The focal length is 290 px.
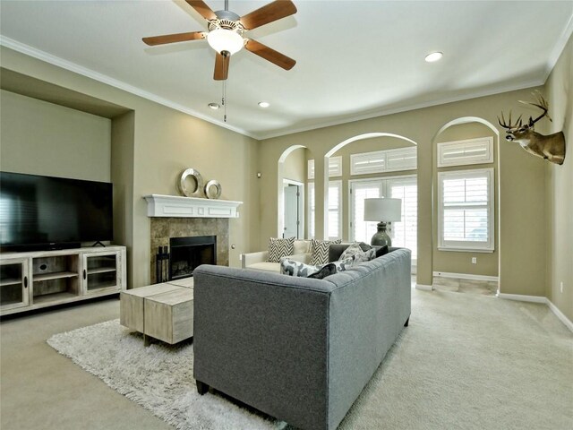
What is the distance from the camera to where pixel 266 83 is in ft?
12.6

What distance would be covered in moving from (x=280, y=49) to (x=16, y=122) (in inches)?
130

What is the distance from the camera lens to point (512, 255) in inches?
153

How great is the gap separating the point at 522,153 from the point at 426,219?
4.74 feet

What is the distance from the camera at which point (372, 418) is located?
1574 millimetres

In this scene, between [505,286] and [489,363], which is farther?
[505,286]

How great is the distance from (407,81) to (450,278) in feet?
12.6

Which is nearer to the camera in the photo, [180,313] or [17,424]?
[17,424]

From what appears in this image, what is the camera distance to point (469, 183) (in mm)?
5523

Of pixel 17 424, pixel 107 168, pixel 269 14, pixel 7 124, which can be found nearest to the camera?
pixel 17 424

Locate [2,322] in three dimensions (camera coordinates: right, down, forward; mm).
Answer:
(-3021, 1137, 3055)

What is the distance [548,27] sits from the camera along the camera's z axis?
2.71 m

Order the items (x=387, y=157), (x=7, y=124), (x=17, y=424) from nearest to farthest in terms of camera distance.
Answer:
(x=17, y=424) → (x=7, y=124) → (x=387, y=157)

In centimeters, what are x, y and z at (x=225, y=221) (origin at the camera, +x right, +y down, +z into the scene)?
(-115, 13, 540)

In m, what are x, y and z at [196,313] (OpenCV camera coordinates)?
(-0.53, 0.58, 1.70)

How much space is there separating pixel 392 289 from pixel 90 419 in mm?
2067

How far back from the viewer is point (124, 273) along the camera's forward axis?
391 cm

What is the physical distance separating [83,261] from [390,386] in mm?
3633

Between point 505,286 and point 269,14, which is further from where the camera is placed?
point 505,286

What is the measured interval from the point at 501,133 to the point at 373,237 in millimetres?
2230

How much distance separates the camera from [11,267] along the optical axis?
313 cm

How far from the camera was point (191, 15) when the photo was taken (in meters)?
2.54

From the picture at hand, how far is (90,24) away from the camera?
8.86ft
